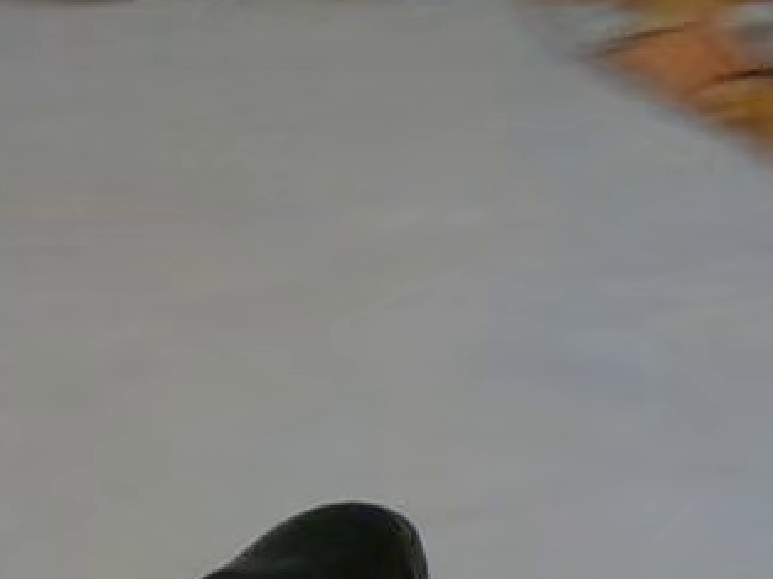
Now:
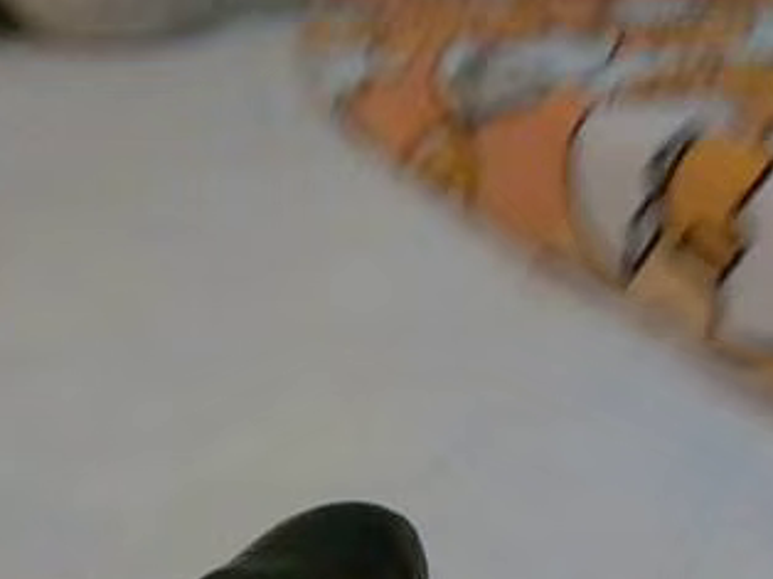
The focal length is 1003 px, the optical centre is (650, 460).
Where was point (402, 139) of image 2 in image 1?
[685, 87]
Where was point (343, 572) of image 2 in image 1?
on the gripper
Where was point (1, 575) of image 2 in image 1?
[555, 398]
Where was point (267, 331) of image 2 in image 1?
[650, 236]
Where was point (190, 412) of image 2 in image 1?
[628, 293]
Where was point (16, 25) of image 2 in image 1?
out of view
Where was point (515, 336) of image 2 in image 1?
out of view
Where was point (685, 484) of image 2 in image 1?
out of view
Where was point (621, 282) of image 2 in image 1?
out of view
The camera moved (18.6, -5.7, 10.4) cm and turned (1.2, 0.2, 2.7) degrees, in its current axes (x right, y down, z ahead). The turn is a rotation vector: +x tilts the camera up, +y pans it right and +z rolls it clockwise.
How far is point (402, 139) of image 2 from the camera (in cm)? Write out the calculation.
Match in image 1: (685, 87)
Lens distortion: small
Corrected for the turn = (685, 87) rotated by (-1.2, -0.2, -2.7) degrees = (664, 110)
Parallax in x = 664 - 402 = 262 px
Pixels from centre = 664 - 650 = 14 px
Depth = (focal length * move right - pixels from centre * move ahead) / parallax = (1003 * 18.6 - 14 * 10.4) / 262 = (18655.8 - 145.6) / 262 = 18510.2 / 262 = 70.6 cm
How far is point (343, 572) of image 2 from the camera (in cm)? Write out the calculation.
Match in image 1: it moves with the camera, so can't triangulate
Estimated depth: about 8.4 cm
